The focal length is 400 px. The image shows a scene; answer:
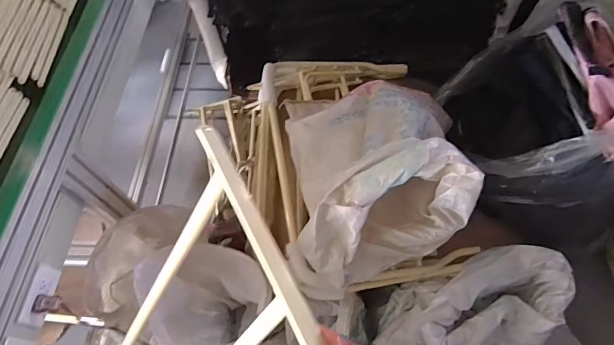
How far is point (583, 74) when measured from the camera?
1.059 m

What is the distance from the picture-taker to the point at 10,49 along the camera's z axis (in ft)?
2.651

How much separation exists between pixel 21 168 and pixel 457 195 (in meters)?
0.922

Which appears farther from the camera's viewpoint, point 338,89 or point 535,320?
point 338,89

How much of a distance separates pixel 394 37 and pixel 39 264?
1339 mm

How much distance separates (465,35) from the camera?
1.557 metres

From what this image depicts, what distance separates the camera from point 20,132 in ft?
2.689

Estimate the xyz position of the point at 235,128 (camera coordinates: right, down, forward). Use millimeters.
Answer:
(-323, -196, 1791)

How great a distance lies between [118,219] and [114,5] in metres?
0.559

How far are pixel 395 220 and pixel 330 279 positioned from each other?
0.325 m

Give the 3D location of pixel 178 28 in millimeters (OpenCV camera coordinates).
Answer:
(-730, -818, 2264)

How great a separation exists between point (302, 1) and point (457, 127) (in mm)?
716

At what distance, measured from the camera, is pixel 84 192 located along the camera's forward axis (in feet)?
3.110

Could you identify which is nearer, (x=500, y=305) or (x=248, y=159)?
(x=500, y=305)

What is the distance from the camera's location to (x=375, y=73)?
1.522 m

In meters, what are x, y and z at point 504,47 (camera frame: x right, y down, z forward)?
(0.632, -0.399, 1.274)

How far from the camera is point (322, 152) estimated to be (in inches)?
39.85

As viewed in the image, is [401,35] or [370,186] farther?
[401,35]

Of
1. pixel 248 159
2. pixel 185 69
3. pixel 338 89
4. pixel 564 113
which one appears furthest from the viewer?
pixel 185 69

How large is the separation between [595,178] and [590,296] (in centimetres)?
77.4

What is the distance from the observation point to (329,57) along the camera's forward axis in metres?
1.586

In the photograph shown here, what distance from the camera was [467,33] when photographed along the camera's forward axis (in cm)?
155.4

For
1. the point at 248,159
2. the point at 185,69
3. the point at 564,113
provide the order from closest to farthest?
the point at 564,113, the point at 248,159, the point at 185,69
